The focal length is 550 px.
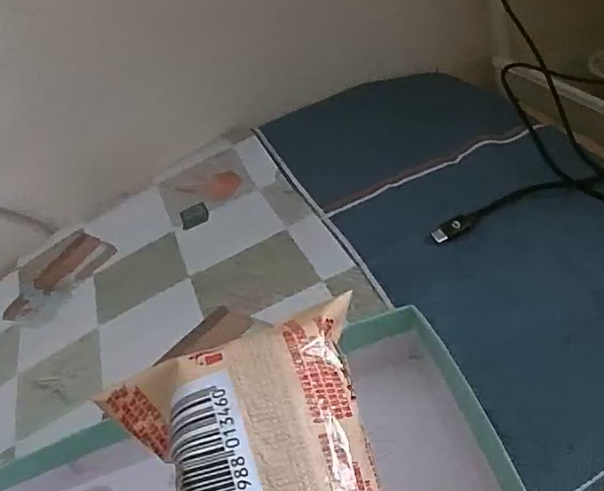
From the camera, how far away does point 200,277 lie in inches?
12.97

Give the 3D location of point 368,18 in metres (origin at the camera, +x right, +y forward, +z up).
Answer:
(0.056, 0.469, 0.213)

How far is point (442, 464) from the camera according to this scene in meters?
0.19

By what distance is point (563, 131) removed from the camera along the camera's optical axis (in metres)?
0.36

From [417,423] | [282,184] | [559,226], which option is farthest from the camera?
[282,184]

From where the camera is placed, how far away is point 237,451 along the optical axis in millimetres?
98

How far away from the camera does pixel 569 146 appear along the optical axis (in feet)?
1.14

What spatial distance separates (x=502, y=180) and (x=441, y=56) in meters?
0.23

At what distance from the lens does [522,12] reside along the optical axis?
1.508ft

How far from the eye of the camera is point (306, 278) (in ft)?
0.98

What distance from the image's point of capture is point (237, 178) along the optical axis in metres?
0.41

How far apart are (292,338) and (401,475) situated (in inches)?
4.36

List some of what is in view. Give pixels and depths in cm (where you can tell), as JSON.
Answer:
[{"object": "barcode", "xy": [219, 469], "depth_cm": 9.6}, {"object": "black cable", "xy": [455, 229]}]

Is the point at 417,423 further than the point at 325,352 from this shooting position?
Yes

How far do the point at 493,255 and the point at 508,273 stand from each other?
0.051ft

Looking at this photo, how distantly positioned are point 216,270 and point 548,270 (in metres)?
0.19

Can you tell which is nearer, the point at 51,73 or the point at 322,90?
the point at 51,73

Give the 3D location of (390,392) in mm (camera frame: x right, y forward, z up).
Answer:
(37, 222, -61)
